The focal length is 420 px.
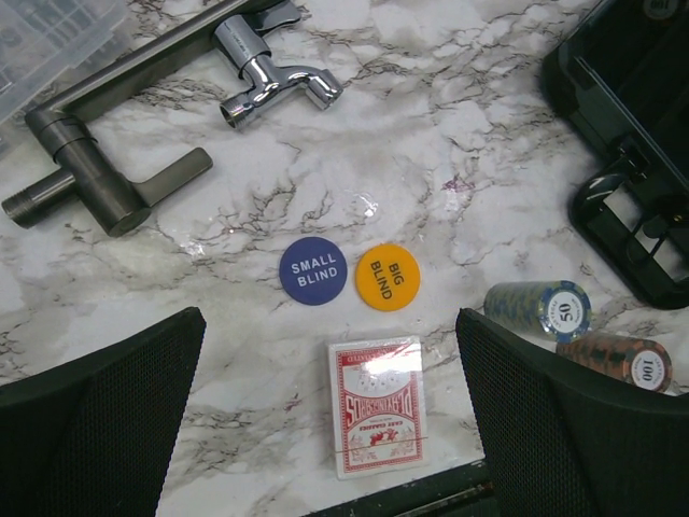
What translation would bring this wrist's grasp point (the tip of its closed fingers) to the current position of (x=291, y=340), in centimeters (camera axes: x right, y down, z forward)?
(-3.3, 3.4, 14.3)

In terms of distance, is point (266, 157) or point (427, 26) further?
point (427, 26)

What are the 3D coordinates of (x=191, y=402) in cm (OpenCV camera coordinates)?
(-10.3, 9.1, 27.5)

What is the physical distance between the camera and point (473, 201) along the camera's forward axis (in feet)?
1.084

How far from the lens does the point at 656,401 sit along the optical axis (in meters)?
0.069

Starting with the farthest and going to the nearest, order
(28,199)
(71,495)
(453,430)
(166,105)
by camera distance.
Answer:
(453,430) → (166,105) → (28,199) → (71,495)

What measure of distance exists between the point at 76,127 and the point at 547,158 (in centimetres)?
34.3

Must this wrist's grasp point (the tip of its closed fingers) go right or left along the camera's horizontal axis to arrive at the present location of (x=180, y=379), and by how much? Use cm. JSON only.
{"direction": "left", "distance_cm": 4.5}

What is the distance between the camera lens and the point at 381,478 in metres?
0.300

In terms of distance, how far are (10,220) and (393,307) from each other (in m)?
0.254

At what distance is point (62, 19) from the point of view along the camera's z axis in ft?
0.790

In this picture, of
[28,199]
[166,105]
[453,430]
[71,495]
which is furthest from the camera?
[453,430]

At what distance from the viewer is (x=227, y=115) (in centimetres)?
27.6

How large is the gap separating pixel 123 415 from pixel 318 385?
20.6 cm

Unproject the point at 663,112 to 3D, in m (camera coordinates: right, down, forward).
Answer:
(0.271, -0.130, 0.358)

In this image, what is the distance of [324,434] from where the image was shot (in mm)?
293

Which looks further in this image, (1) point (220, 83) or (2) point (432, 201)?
(2) point (432, 201)

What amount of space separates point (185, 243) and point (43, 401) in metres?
0.219

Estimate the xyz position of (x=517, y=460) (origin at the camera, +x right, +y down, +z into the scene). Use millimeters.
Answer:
(40, 47, 99)

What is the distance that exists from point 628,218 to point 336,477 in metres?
0.321

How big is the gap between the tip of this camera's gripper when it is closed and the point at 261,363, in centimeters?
15.5

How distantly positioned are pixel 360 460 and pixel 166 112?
26.7 centimetres

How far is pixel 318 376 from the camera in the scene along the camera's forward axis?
29.5 centimetres

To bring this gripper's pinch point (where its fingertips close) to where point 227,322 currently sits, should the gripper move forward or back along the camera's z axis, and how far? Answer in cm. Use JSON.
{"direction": "forward", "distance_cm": 13.4}

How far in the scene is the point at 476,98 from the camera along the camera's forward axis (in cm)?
33.8

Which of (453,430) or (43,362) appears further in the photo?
(453,430)

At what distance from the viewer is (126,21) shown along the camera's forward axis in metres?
0.256
